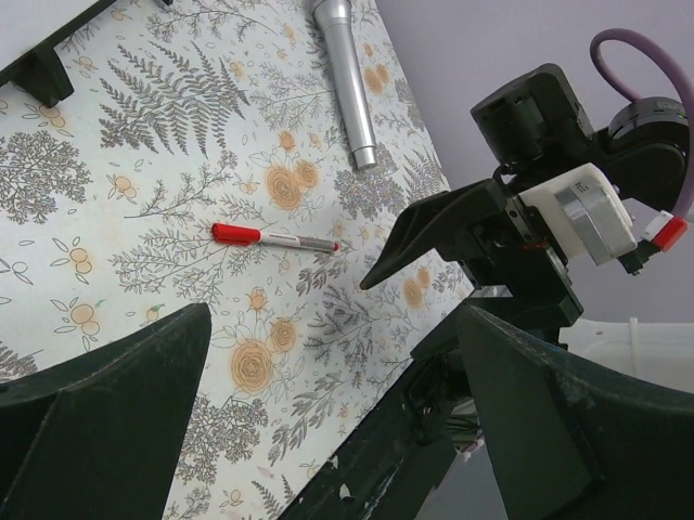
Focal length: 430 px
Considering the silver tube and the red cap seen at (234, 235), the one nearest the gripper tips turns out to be the red cap.
